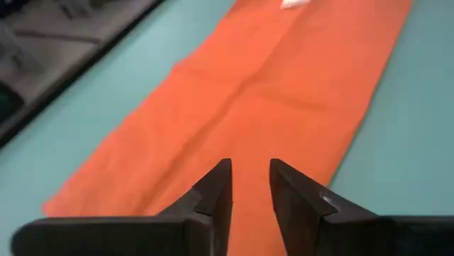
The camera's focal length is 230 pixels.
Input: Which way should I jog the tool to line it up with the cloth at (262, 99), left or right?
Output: right
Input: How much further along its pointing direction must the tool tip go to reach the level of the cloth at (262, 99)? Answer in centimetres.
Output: roughly 16 centimetres
